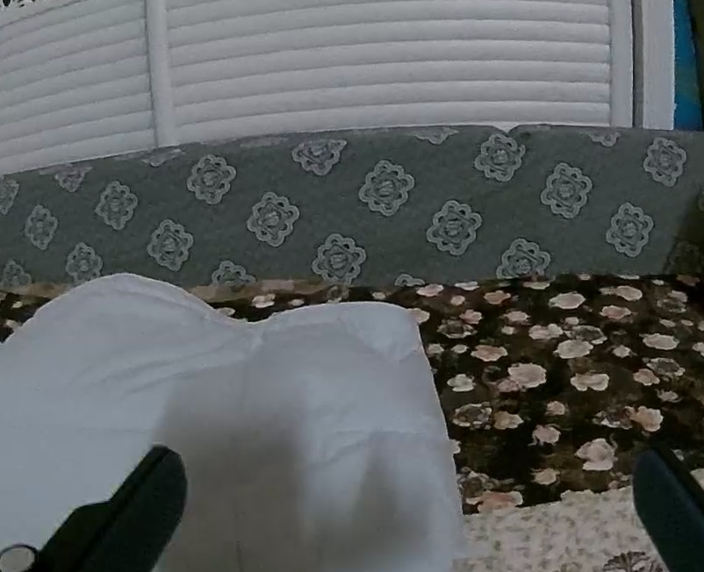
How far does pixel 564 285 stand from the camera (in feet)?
2.324

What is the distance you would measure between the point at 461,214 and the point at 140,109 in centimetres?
72.3

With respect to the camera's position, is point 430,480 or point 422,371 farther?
point 422,371

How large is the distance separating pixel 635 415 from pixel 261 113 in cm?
84.2

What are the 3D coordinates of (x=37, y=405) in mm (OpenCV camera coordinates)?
(-218, 80, 320)

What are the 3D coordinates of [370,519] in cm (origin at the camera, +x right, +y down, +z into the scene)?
(0.9, 13.3, 28.8)

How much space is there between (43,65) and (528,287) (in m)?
1.117

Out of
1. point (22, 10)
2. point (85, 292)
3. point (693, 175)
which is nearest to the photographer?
point (85, 292)

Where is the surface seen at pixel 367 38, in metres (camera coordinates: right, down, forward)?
(0.021, -0.462, 0.937)

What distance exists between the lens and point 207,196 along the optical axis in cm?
81.5

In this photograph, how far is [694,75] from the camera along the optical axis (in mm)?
1029

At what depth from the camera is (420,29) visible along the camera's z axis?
36.40 inches

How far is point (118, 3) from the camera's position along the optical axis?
961 mm

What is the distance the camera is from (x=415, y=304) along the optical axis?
716mm

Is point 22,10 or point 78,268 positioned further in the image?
point 22,10

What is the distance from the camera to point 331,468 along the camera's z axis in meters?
0.315

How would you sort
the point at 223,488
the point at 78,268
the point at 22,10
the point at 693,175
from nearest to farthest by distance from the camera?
the point at 223,488, the point at 693,175, the point at 78,268, the point at 22,10

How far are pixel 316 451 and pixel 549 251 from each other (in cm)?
54.8

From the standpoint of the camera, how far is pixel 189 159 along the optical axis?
81.4 centimetres

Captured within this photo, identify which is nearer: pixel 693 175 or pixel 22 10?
pixel 693 175

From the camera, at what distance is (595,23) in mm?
887

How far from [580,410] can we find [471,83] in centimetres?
69.7

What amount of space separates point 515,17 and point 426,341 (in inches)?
26.45
